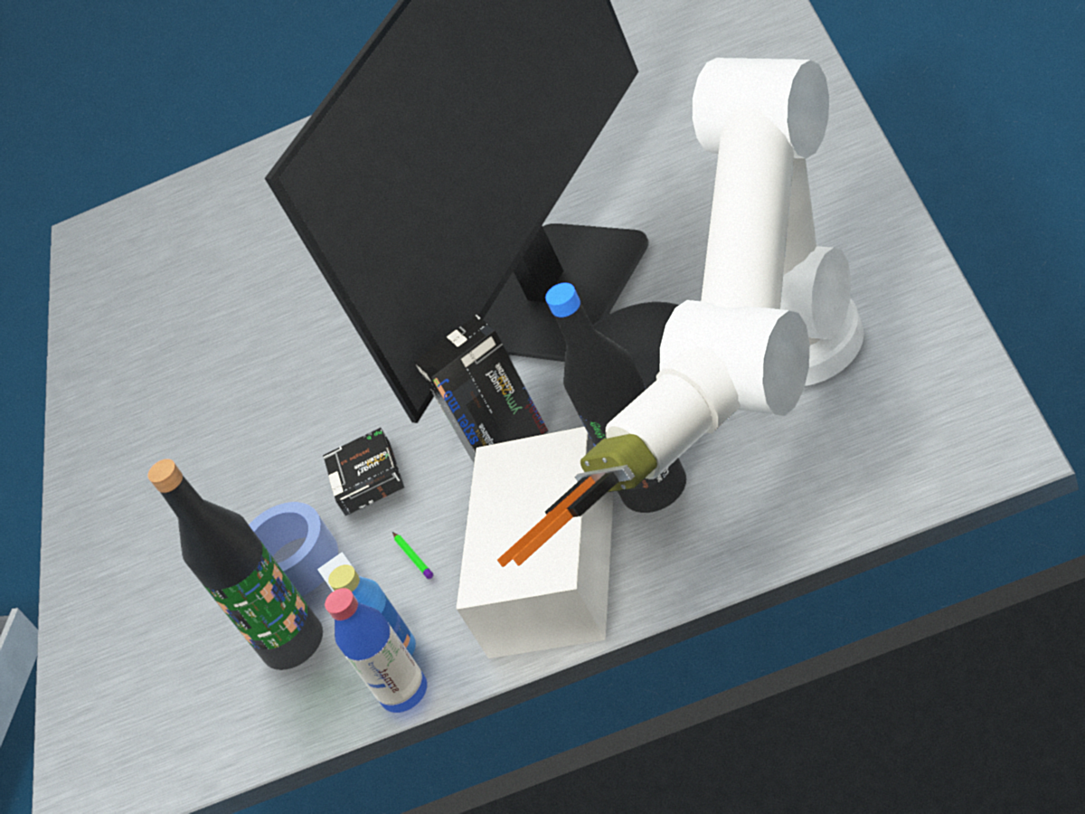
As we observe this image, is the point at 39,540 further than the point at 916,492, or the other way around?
the point at 39,540

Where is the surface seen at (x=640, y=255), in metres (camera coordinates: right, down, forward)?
(0.121, -0.187, 2.285)

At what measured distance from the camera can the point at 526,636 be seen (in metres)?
1.91

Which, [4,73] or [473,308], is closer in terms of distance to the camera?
[473,308]

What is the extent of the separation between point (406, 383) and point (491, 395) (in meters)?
0.10

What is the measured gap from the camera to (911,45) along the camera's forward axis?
3.59 metres

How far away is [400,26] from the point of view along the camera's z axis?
77.59 inches

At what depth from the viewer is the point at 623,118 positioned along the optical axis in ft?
8.19

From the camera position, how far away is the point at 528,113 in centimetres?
218.8

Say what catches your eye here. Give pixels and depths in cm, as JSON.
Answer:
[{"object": "pen", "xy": [413, 555], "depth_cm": 207.2}, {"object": "monitor", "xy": [461, 177], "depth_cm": 209.3}]

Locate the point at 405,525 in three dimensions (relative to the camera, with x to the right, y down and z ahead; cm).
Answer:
(-15.7, 13.6, 212.2)

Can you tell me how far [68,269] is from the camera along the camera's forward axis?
2733mm

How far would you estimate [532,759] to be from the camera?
109.03 inches

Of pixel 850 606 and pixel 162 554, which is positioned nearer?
pixel 162 554

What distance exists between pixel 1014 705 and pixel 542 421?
0.78 meters

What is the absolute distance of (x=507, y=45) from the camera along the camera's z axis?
84.11 inches

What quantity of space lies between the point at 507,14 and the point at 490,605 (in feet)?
2.29

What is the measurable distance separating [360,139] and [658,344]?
0.45 m
